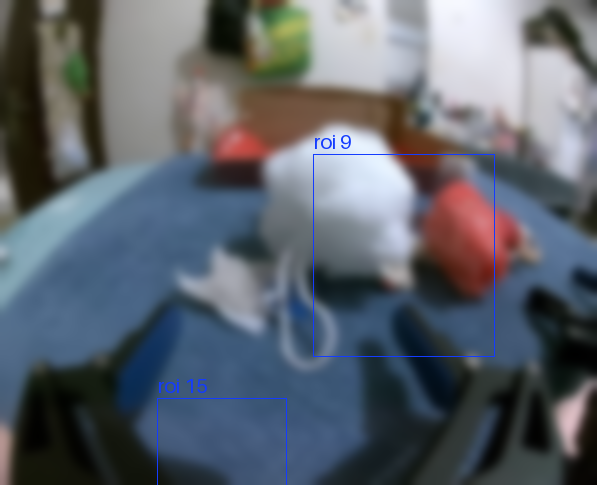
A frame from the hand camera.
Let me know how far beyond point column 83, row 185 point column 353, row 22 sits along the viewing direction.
Approximately 614 mm
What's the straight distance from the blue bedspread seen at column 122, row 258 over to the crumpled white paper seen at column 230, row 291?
Approximately 111 mm
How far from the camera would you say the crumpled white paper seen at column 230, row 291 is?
Approximately 136 mm
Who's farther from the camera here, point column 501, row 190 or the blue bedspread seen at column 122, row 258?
Point column 501, row 190
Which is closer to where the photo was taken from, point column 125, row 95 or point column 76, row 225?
Point column 76, row 225
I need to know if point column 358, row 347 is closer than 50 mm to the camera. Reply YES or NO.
NO
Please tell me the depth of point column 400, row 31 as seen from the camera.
Approximately 1013 mm
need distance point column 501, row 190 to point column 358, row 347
Approximately 505 mm
